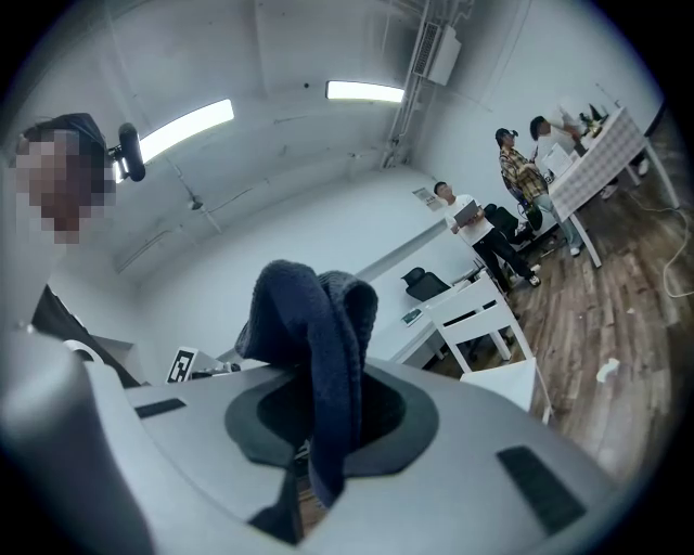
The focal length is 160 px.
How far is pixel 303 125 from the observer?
1.66 m

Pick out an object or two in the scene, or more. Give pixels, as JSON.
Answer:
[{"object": "chair", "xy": [491, 336]}]

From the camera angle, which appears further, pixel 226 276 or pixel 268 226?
pixel 268 226

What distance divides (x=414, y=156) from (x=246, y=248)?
3.76 metres

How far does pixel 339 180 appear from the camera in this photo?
2.60m

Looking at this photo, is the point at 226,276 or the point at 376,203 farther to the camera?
the point at 376,203

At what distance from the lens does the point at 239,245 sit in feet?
6.33

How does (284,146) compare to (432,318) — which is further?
(284,146)

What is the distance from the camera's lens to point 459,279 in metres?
1.63

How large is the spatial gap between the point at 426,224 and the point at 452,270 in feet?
2.69

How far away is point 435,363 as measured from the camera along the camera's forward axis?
1.72 m

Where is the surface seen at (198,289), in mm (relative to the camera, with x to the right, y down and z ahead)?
(-1745, 163, 1649)

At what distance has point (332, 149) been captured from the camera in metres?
2.18

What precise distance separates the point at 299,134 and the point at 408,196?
1992 millimetres

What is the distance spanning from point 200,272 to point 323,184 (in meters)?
2.26

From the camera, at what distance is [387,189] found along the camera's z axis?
2627 mm

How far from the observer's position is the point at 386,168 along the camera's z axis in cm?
291.2

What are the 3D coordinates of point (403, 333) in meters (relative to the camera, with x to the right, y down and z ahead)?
(0.442, 0.397, 1.075)
